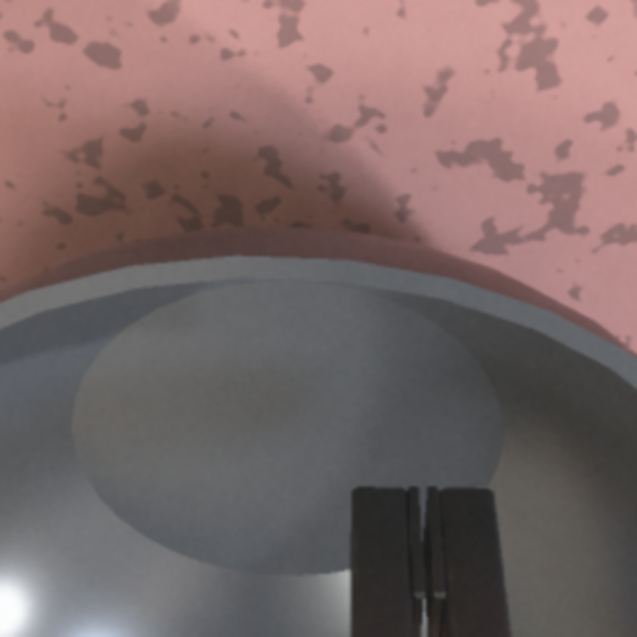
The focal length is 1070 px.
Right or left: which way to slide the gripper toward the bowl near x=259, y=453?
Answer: Left
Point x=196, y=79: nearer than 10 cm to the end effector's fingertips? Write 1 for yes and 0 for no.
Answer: 1
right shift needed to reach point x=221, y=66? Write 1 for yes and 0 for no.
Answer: 0
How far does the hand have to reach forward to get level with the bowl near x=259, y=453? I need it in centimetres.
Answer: About 2.6 cm
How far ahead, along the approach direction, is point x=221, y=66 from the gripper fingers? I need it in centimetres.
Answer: About 3.1 cm
